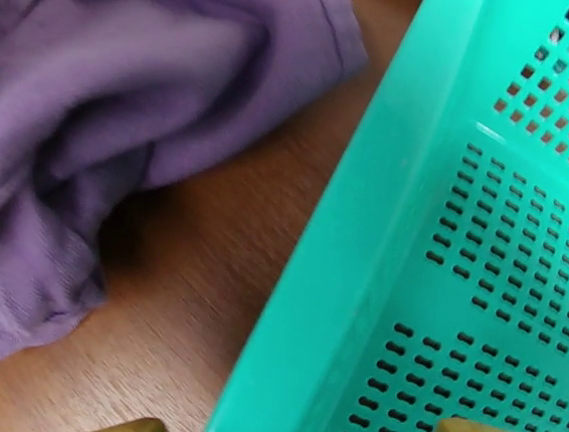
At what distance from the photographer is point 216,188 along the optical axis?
188 mm

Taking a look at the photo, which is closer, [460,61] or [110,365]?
[460,61]

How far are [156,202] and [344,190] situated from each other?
12.0 cm

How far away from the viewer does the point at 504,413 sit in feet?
0.516

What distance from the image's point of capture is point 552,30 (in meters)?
0.138

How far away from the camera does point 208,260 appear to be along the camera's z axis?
180 mm

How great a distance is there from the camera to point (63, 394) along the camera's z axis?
161 millimetres

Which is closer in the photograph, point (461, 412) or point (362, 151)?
point (362, 151)

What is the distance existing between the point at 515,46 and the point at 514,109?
34mm

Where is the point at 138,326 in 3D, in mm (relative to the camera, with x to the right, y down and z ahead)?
(-64, 47, 172)

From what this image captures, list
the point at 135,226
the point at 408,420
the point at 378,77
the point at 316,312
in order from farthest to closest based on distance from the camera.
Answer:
the point at 378,77 → the point at 135,226 → the point at 408,420 → the point at 316,312

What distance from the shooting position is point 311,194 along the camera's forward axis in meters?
0.189

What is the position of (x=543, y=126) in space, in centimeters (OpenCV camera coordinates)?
(12.5, -4.5, 17.4)

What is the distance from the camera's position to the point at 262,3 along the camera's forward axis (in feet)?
0.501

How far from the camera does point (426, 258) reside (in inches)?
6.82

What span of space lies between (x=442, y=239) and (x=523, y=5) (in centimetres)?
10.9

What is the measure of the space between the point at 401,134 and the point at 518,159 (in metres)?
0.134

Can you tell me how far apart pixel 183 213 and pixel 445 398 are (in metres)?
0.140

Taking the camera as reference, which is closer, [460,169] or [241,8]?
[241,8]

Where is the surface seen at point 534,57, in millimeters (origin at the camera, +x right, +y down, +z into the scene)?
(108, -71, 151)

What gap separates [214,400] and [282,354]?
0.105 m

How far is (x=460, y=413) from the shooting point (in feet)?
0.516

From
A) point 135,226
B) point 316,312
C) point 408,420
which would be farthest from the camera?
point 135,226
